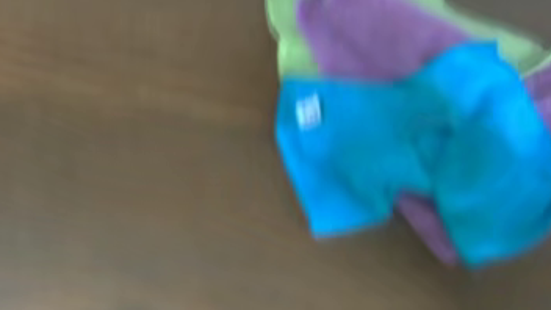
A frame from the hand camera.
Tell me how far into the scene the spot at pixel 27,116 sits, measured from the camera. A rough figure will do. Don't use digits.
Four hundred forty-two millimetres

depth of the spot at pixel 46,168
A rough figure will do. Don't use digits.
Four hundred twenty-eight millimetres

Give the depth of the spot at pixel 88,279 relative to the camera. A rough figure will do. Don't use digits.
Four hundred two millimetres

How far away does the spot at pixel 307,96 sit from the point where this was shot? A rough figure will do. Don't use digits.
Four hundred seventy-eight millimetres

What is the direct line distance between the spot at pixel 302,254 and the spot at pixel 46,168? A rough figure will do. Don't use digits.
Two hundred forty-two millimetres

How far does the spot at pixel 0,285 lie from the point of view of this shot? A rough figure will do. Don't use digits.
Three hundred eighty-three millimetres

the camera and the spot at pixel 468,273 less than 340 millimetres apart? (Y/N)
N

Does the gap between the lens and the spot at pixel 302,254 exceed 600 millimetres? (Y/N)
N

